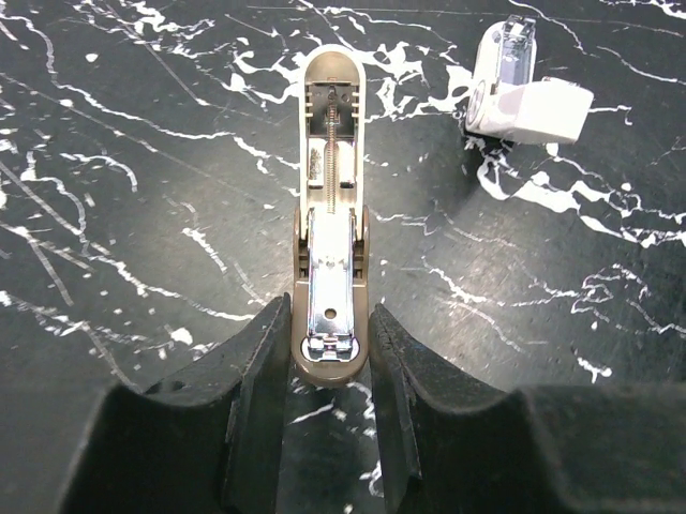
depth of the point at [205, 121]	0.203 meters
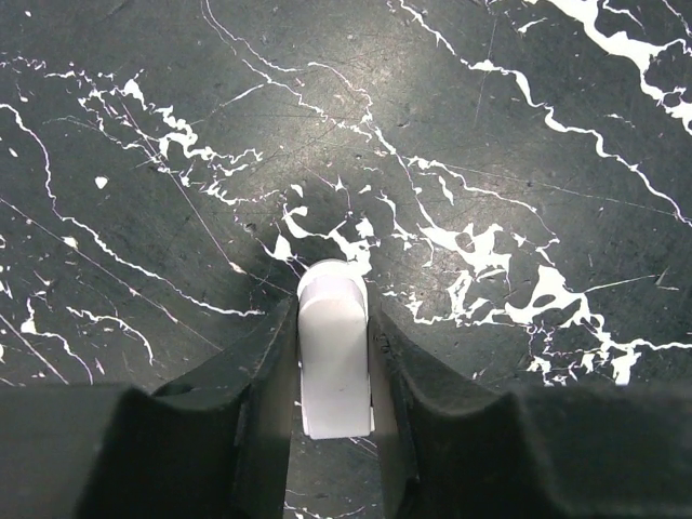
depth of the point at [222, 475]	0.057 meters
